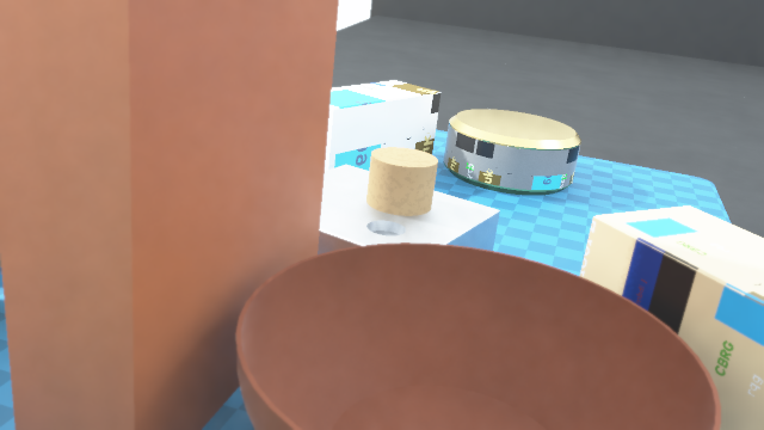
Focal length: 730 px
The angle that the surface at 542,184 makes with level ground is 89°.
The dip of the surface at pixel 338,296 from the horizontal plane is 70°.
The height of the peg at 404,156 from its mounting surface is 22 millimeters.
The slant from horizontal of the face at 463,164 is 90°.
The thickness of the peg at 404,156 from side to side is 29 millimeters.
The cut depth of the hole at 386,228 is 5 millimeters.
